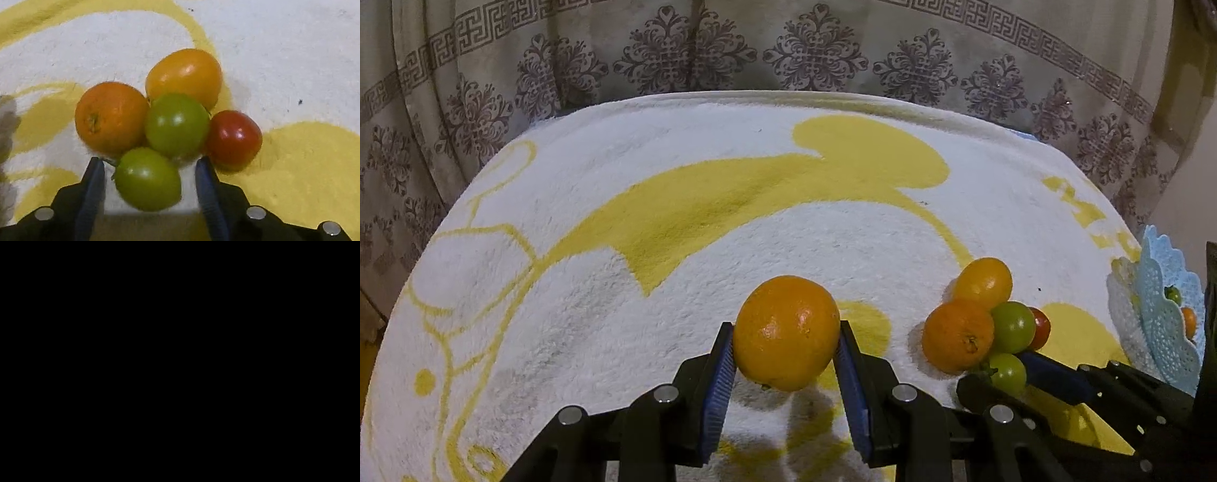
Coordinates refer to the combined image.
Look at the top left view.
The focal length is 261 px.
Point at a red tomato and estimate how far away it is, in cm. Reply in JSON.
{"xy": [234, 139], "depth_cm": 11.2}
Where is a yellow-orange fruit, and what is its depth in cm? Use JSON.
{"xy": [184, 76], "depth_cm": 13.0}
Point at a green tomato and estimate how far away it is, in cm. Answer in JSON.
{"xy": [149, 180], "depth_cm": 10.7}
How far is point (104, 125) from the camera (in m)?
0.117
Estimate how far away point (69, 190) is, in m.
0.092
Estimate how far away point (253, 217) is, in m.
0.072
